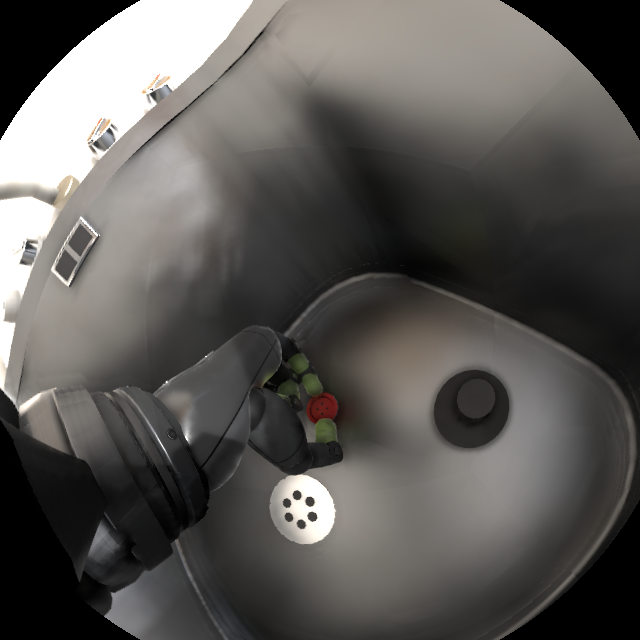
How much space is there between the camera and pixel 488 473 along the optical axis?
0.09 metres

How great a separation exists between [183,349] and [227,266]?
0.10m

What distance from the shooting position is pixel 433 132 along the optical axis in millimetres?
76

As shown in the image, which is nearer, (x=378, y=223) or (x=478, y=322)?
(x=478, y=322)

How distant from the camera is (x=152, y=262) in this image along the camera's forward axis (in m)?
0.16

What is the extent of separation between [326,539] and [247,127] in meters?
0.34

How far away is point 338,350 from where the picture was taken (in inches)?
8.61

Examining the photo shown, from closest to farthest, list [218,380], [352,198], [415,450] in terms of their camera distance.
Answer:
[218,380], [415,450], [352,198]

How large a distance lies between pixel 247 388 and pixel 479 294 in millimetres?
184

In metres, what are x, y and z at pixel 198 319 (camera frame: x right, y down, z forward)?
(-0.125, -0.001, 0.204)

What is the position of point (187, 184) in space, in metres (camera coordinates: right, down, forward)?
(-0.118, -0.120, 0.146)

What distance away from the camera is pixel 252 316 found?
23.9 centimetres

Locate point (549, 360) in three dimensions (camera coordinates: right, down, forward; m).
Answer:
(0.174, 0.031, 0.101)

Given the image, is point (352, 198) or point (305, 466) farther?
point (352, 198)

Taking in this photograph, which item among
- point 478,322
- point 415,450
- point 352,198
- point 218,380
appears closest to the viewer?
point 218,380

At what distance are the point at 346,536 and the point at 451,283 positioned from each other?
0.23 m

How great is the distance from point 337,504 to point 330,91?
291 mm

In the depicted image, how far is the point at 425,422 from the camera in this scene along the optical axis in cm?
13.7

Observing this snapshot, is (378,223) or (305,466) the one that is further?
(378,223)

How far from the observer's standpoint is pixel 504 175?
6.5cm

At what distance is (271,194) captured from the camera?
0.18m

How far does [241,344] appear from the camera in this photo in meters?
0.11

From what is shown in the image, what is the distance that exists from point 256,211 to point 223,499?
1.018 feet
